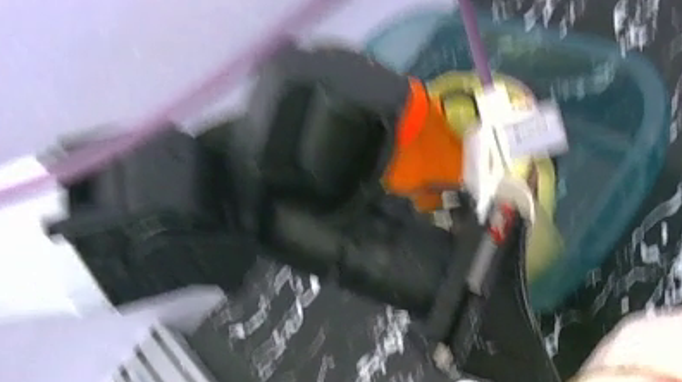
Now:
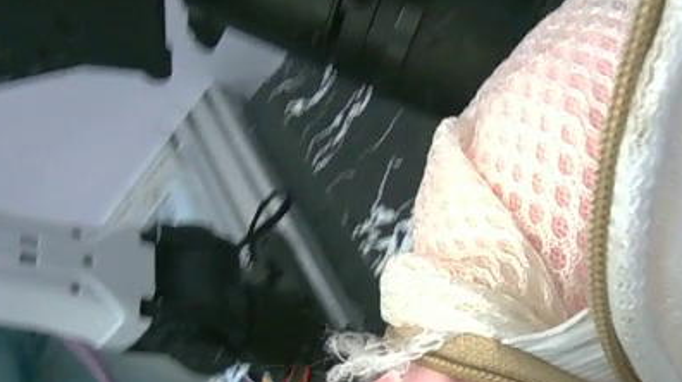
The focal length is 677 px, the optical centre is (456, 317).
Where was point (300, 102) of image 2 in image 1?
[241, 329]
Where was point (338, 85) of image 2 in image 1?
[273, 312]
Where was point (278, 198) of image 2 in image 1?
out of view
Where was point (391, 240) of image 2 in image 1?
out of view
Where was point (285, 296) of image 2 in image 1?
out of view
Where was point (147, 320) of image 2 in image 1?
out of view
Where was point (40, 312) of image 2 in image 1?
out of view
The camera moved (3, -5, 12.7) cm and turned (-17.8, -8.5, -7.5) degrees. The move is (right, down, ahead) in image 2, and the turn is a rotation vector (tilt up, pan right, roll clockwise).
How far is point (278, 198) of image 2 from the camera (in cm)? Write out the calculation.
Same point in image 1: out of view, so can't triangulate
Estimated depth ≈ 58.6 cm
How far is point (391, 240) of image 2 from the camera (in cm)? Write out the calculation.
Same point in image 1: out of view, so can't triangulate
Estimated depth ≈ 51.0 cm
